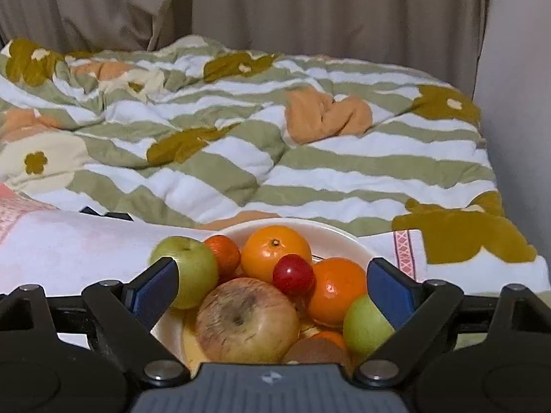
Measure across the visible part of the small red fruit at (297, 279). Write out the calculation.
Real span ≈ 3.3 cm
Edges: (277, 263), (311, 290)
Span in the image = √((311 - 277)² + (290 - 263)²) = 43 px
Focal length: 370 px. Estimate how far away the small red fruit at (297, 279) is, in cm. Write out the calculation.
Depth = focal length × real span / span in the image = 370 × 3.3 / 43 = 28.4 cm
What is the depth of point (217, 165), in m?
0.70
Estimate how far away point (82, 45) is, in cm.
134.5
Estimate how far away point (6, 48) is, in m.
1.02
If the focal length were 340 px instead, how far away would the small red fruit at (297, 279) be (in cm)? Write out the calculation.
Depth = focal length × real span / span in the image = 340 × 3.3 / 43 = 26.1 cm
